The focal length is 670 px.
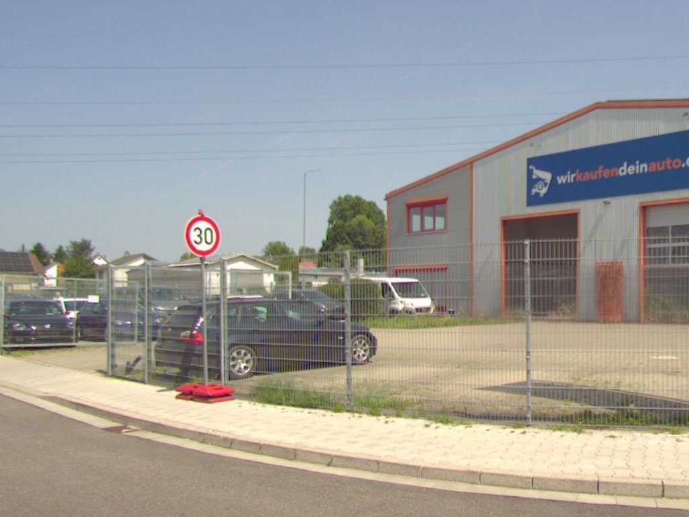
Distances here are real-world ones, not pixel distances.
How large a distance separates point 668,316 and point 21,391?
11.1 meters

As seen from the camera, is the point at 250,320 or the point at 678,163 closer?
the point at 250,320

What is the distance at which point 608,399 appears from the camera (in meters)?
8.53

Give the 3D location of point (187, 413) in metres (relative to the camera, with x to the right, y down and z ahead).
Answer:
(-2.06, 2.02, 9.25)

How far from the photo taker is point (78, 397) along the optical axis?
36.5 feet

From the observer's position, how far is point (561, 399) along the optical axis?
8679 millimetres

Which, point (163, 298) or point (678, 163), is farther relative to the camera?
point (678, 163)

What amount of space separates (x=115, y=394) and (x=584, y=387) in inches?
291

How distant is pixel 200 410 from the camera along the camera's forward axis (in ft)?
30.8

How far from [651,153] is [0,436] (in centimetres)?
2239

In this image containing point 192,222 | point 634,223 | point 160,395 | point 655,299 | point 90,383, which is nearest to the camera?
point 655,299

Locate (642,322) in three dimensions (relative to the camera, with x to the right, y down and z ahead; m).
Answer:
(3.15, 0.65, 6.71)

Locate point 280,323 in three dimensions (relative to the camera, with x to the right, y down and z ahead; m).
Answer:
(-0.86, 0.89, 9.51)

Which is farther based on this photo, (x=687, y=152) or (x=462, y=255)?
(x=462, y=255)

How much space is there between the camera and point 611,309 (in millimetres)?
6886

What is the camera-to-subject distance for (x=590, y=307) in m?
6.97

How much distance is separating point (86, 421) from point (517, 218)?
2231 centimetres

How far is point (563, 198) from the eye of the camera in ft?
87.7

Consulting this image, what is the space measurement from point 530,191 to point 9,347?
19.7 m

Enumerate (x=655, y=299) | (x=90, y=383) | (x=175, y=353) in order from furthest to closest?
(x=90, y=383) → (x=175, y=353) → (x=655, y=299)

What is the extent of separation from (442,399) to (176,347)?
15.6ft

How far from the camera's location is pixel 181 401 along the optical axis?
1017 centimetres

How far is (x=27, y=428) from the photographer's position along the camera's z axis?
8.93 metres
